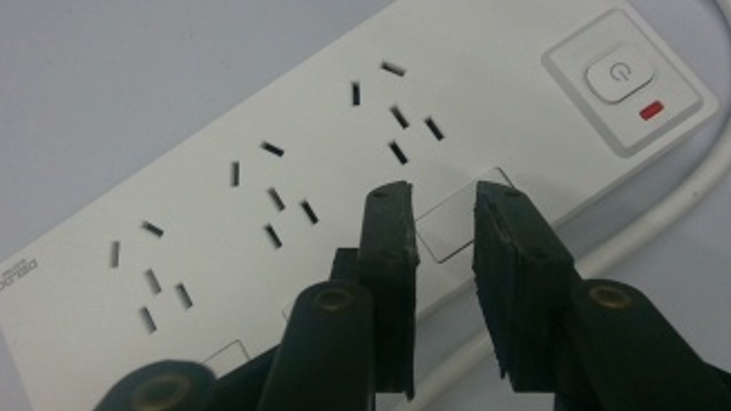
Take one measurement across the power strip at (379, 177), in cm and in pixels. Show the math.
Actual span: about 21.1 cm
Edge pixels: (33, 406), (632, 10)
Span in the image = sqrt((632 - 33)^2 + (406 - 10)^2) = 718 px
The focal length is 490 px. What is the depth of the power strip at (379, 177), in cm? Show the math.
Distance from the camera = focal length * actual span / span in the image = 490 * 21.1 / 718 = 14.4 cm
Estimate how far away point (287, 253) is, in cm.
14.1
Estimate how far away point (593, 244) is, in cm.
15.3
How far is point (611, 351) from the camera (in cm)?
6.0
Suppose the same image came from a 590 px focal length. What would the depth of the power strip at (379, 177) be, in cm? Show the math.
Distance from the camera = focal length * actual span / span in the image = 590 * 21.1 / 718 = 17.3 cm
